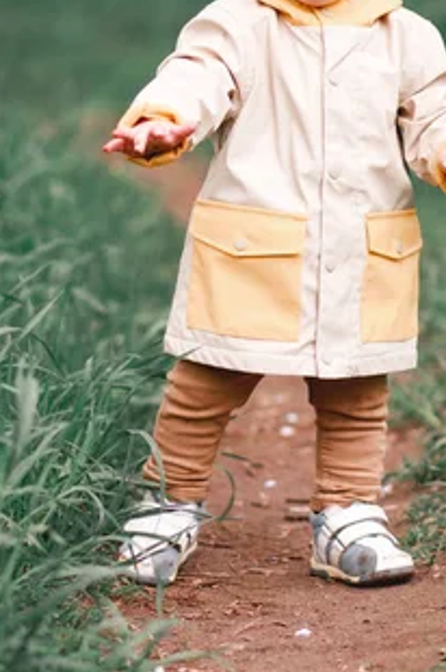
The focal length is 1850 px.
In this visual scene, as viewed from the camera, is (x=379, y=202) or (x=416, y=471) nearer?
(x=379, y=202)

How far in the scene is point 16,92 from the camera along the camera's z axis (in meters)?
7.15

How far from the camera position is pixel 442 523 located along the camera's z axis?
3.53 meters

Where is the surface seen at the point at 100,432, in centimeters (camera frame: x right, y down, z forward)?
(-22, 17, 326)

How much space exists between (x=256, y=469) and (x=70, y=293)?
0.58 meters

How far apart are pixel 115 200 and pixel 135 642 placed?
2.90 m

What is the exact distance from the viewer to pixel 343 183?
10.5 feet

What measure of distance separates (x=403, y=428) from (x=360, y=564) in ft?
3.22

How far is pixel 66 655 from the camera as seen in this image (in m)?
2.61

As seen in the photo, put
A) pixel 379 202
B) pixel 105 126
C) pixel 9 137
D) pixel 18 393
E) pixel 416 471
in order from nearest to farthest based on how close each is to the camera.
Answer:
1. pixel 18 393
2. pixel 379 202
3. pixel 416 471
4. pixel 9 137
5. pixel 105 126

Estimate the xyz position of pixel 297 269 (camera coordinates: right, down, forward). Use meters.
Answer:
(0.13, -0.11, 3.19)

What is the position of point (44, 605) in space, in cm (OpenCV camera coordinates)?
(-24, 36, 246)

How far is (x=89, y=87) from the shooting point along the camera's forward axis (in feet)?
24.3

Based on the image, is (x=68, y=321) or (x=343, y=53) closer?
(x=343, y=53)

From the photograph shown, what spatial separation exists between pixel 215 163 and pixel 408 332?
1.51 ft

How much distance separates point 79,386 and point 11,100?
12.2ft

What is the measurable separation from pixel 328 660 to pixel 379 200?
82cm

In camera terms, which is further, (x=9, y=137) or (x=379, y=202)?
(x=9, y=137)

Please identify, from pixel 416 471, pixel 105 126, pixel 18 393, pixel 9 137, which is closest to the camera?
pixel 18 393

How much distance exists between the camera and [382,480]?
3.83 m

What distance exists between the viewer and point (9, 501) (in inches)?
114

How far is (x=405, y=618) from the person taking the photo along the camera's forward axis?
10.3 ft

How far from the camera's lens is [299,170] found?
3.20 metres
